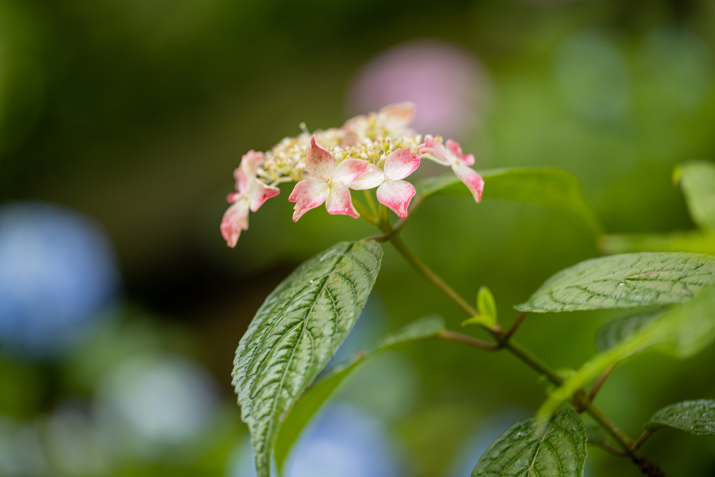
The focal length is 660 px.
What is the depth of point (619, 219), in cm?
43.6
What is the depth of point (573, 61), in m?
0.55
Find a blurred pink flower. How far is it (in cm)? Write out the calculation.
Pixel: (424, 85)
Opposite edges: (357, 78), (485, 93)
Apparent size = √((485 − 357)² + (93 − 78)²) = 129 px
Real size ≈ 11.4 cm
Depth = focal length × real size / apparent size = 660 × 11.4 / 129 = 58.3 cm
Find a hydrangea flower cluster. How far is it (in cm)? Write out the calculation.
Pixel: (343, 167)
Opposite edges: (230, 195), (459, 146)
Apparent size = √((459 − 230)² + (195 − 146)²) = 234 px
Real size ≈ 6.8 cm
Depth = focal length × real size / apparent size = 660 × 6.8 / 234 = 19.2 cm
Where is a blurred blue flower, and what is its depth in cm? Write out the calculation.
Pixel: (156, 406)
Opposite edges: (100, 417), (217, 391)
Apparent size = √((217 − 100)² + (417 − 391)²) = 120 px
Real size ≈ 9.3 cm
Depth = focal length × real size / apparent size = 660 × 9.3 / 120 = 51.2 cm
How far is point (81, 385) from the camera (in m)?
0.55
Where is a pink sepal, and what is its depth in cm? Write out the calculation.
Pixel: (234, 221)
Opposite edges: (227, 244), (243, 197)
Apparent size = √((243 − 227)² + (244 − 197)²) = 50 px
Real size ≈ 1.5 cm
Depth = focal length × real size / apparent size = 660 × 1.5 / 50 = 19.8 cm
